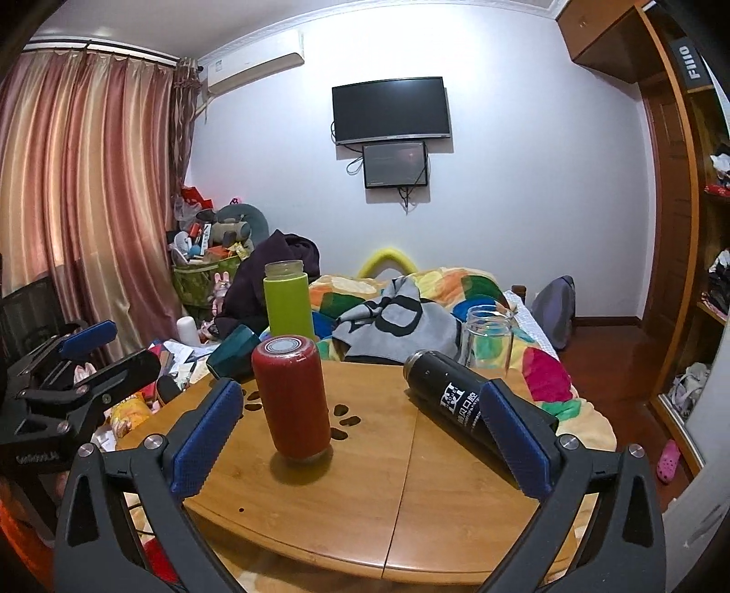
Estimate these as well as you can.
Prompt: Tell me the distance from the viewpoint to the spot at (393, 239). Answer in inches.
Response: ~72.7 inches

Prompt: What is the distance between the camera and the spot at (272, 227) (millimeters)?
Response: ~2011 millimeters

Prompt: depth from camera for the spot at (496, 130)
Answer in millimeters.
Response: ~1405 millimeters

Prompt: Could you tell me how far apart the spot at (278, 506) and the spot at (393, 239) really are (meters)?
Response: ~1.781 meters

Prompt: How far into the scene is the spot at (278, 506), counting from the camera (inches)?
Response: ~7.8 inches

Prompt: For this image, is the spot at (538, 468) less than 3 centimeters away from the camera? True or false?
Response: false

